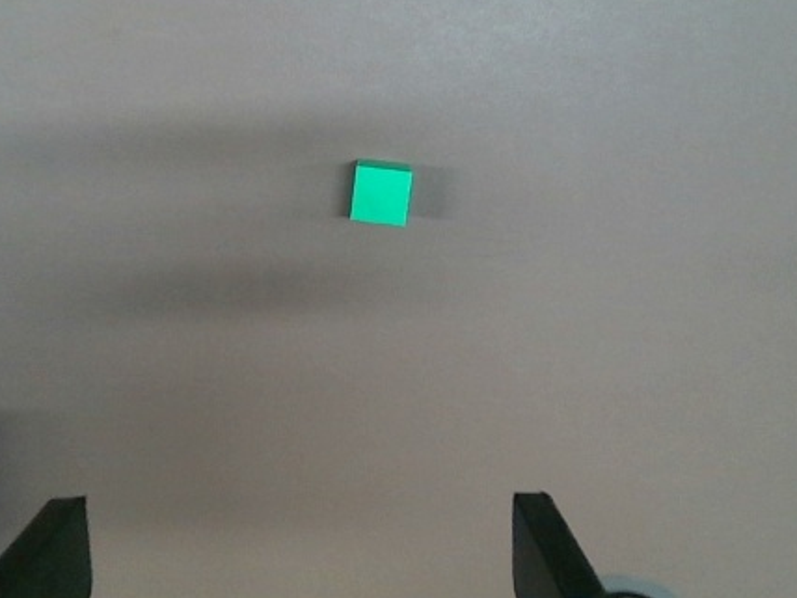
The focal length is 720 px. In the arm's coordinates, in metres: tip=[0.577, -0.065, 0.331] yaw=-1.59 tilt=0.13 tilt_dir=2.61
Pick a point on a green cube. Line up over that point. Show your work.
Green cube: pixel (382, 192)
Where the gripper would land: (360, 219)
Gap right in the image ≈ 0.016 m
Gap up in the image ≈ 0.023 m
Image right, in the arm's axes = (cos(yaw), sin(yaw)) = (cos(-1.59), sin(-1.59)) = (-0.019, -1.000)
Image up, in the arm's axes = (-sin(yaw), cos(yaw)) = (1.000, -0.019)
Move = gap right · image right + gap up · image up = 0.016 · (-0.019, -1.000) + 0.023 · (1.000, -0.019) = (0.023, -0.016) m
New position = tip + move = (0.577, -0.065) + (0.023, -0.016) = (0.600, -0.081) m
Length of the move = √(0.023² + (-0.016)²) = 0.028 m
Lined up before moving (within 0.02 m)? 0.028 ≥ 0.02, so no
